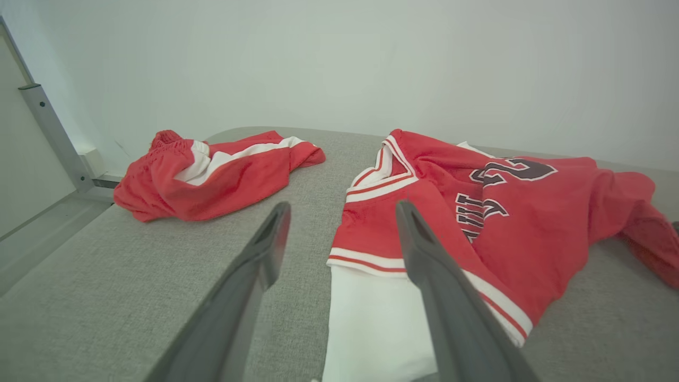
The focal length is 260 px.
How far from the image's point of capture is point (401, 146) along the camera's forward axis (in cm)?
36.1

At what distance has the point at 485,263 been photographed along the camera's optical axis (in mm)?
208

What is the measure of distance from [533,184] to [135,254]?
0.390 meters

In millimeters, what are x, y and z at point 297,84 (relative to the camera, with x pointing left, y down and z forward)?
(101, -281, 608)

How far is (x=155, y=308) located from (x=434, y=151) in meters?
0.335

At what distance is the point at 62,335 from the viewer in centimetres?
17.6

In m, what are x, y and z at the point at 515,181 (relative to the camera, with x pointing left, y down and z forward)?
(-0.179, -0.022, 0.260)

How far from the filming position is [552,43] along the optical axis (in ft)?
1.639

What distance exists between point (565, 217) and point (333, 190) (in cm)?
22.3

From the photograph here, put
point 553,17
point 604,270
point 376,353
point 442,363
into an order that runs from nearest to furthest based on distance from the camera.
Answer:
point 442,363
point 376,353
point 604,270
point 553,17

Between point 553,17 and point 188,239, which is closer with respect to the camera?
point 188,239

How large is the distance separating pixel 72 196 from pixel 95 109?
10.64 inches

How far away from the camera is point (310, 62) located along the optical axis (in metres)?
0.579

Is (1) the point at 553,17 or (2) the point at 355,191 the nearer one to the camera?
(2) the point at 355,191

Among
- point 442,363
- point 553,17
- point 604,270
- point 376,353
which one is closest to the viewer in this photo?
point 442,363

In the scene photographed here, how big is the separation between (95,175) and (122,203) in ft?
2.482

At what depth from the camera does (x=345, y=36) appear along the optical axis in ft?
1.786

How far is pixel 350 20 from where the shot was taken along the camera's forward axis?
52.8 centimetres

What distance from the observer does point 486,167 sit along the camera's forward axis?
0.286 metres

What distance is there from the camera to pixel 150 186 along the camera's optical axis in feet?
0.823

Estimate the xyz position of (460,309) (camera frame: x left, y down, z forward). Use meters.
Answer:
(-0.033, 0.029, 0.071)

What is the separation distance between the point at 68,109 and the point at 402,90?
37.69 inches

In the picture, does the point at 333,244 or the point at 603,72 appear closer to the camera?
the point at 333,244
